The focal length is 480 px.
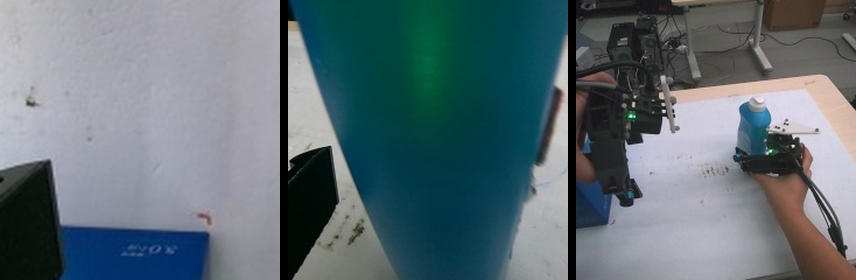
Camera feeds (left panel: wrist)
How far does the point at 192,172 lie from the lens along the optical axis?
0.32m

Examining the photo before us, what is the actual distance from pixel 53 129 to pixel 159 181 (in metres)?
0.08

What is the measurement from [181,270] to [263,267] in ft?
0.25

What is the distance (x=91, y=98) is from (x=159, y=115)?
45mm

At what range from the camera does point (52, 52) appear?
31.9 centimetres

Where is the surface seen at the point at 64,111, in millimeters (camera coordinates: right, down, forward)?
(-46, -18, 327)

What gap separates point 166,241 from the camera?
318mm

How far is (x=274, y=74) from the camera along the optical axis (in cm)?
29.1

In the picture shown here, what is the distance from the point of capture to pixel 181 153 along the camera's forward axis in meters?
0.32

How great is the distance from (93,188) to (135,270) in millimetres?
72

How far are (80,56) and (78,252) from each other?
4.82 inches

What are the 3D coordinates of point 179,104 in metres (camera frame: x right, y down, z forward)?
(0.026, -0.022, 0.310)

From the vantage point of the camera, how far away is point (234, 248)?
32.7 centimetres

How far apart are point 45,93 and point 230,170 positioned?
0.421ft

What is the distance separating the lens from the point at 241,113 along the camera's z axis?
30.2 cm

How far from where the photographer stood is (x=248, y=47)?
0.956 ft

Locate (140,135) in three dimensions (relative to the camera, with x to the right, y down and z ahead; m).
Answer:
(0.001, -0.003, 0.320)

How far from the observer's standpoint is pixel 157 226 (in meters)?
0.34
